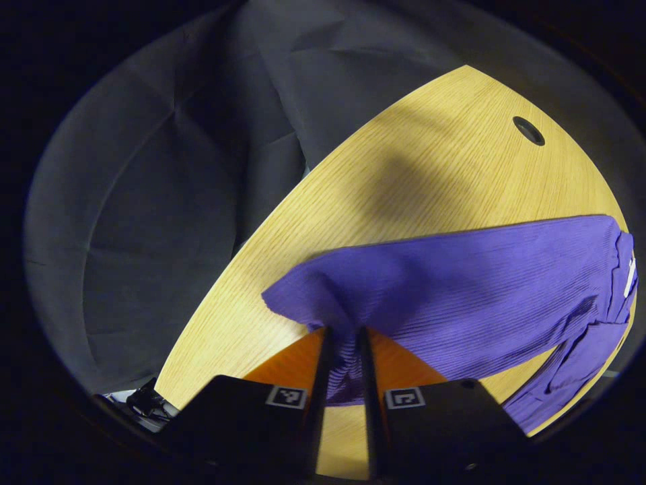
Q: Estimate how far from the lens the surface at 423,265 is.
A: 12.8cm
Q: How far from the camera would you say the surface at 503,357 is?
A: 10.7cm
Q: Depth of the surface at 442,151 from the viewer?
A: 13.9cm
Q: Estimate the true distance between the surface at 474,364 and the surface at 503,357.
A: 3.5cm
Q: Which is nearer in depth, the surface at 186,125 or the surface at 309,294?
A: the surface at 309,294
